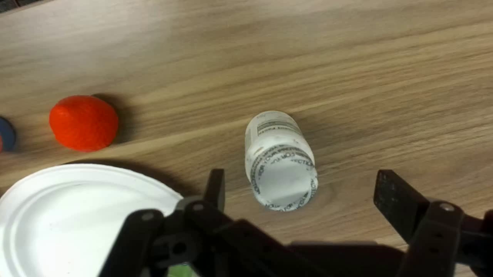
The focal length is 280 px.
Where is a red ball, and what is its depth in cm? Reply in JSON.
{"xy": [83, 123], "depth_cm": 19.6}
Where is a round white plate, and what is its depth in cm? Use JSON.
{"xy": [96, 192], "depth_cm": 25.6}
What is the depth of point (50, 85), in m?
0.227
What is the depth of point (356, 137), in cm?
24.6
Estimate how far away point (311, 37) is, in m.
0.216
